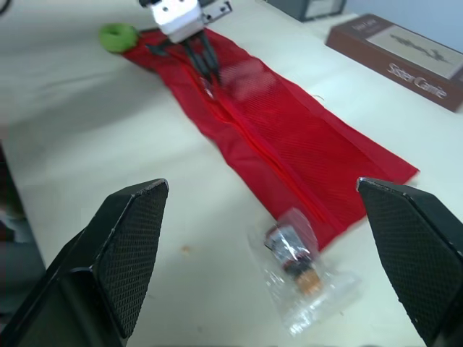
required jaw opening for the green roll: 5.7 cm
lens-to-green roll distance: 45.5 cm
